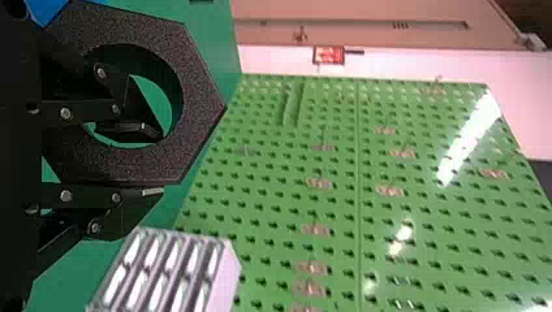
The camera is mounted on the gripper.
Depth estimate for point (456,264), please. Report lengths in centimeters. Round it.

Approx. 65 cm

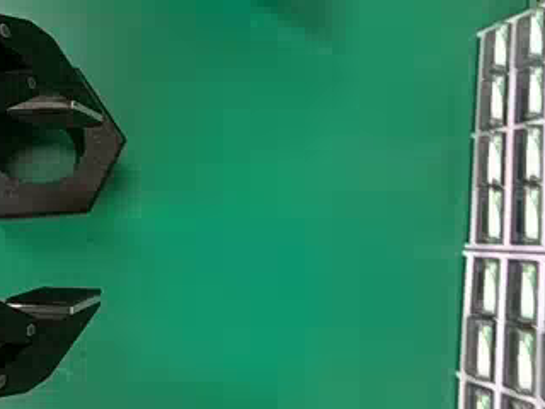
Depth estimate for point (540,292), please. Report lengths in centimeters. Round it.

Approx. 43 cm

